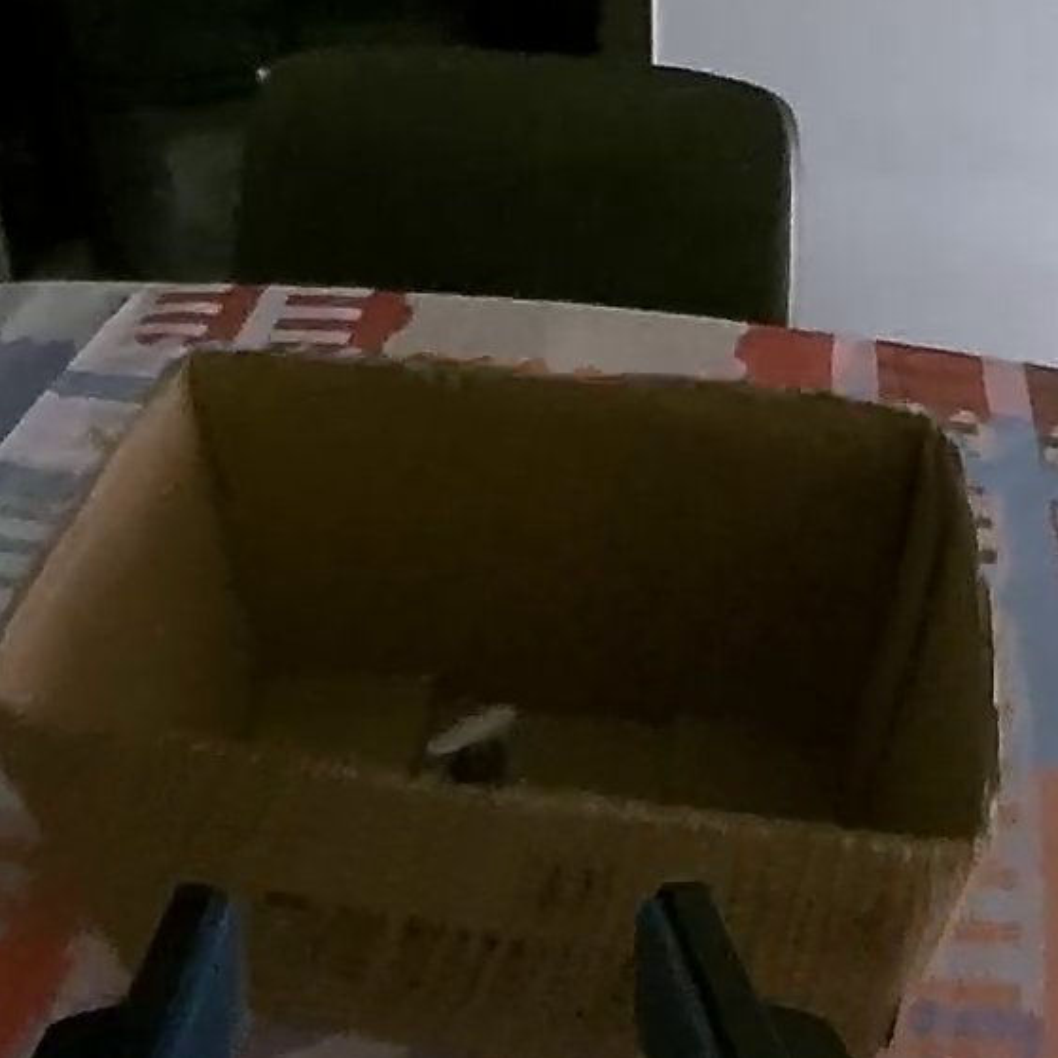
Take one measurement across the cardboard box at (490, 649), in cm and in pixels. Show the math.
True size ~ 20.0 cm
Edge pixels: (463, 1054), (510, 371)
Apparent size = sqrt((510 - 463)**2 + (1054 - 371)**2) = 685 px
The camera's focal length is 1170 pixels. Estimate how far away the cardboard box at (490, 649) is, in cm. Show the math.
Distance = focal length * true size / apparent size = 1170 * 20.0 / 685 = 34.2 cm
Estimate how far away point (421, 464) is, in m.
0.363
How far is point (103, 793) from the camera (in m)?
0.271
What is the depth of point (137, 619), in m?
0.342
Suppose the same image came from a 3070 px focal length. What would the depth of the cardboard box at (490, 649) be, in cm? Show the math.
Distance = focal length * true size / apparent size = 3070 * 20.0 / 685 = 89.6 cm
